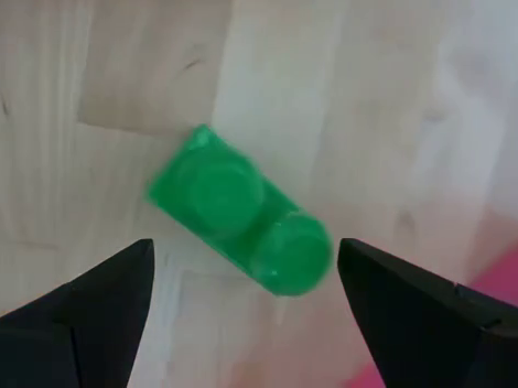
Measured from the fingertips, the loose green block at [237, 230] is 0.008 m away.
